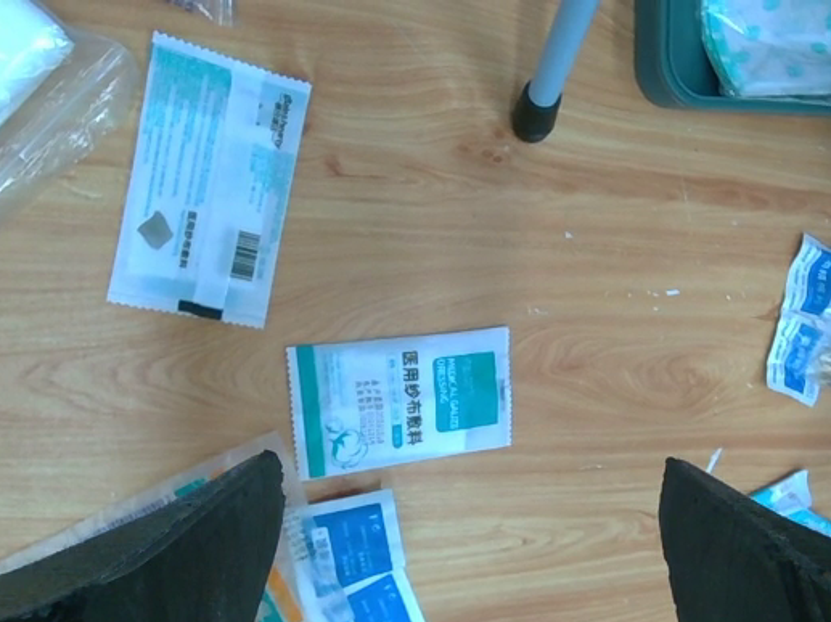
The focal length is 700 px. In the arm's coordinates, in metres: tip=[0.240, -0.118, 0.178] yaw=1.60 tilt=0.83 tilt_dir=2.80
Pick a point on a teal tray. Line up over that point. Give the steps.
Teal tray: pixel (663, 76)
Where the gripper would land: (324, 383)
Error right in the image ≈ 0.153 m
Error up in the image ≈ 0.142 m
Image right, in the arm's axes = (cos(yaw), sin(yaw)) = (cos(1.60), sin(1.60)) = (-0.029, 1.000)
Image up, in the arm's axes = (-sin(yaw), cos(yaw)) = (-1.000, -0.029)
Move = error right × image right + error up × image up = 0.153 × (-0.029, 1.000) + 0.142 × (-1.000, -0.029) = (-0.146, 0.149) m
Goal = tip + move = (0.240, -0.118) + (-0.146, 0.149) = (0.094, 0.031) m
Distance to move = √((-0.146)² + 0.149²) = 0.209 m
Already lined up (within 0.02 m)? 0.209 ≥ 0.02, so no
